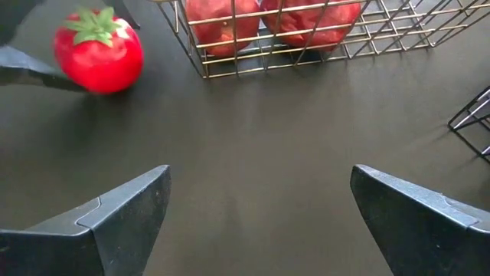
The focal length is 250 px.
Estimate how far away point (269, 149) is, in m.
0.22
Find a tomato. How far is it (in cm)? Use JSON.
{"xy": [97, 45], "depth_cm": 19.3}
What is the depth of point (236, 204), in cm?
20.8
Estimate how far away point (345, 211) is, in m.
0.20
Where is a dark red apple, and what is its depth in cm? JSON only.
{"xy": [341, 14], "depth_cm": 20.1}
